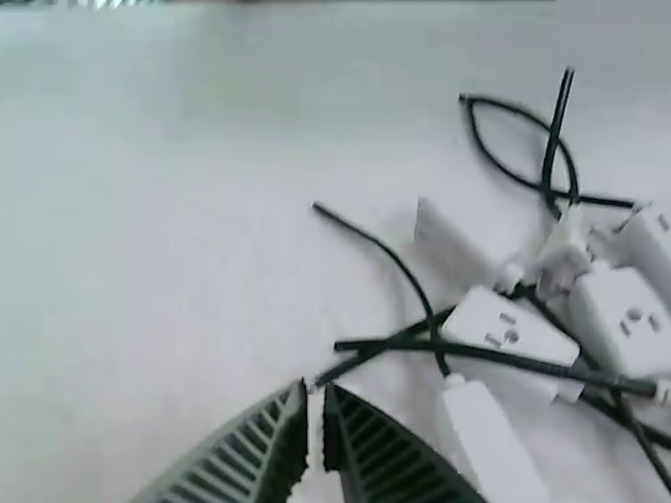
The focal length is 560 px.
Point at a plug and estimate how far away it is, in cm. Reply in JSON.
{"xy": [619, 319], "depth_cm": 19.6}
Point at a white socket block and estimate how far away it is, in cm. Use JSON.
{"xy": [480, 443], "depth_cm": 18.1}
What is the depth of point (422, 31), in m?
0.305
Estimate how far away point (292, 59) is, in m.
0.300
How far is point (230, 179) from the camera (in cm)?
26.4
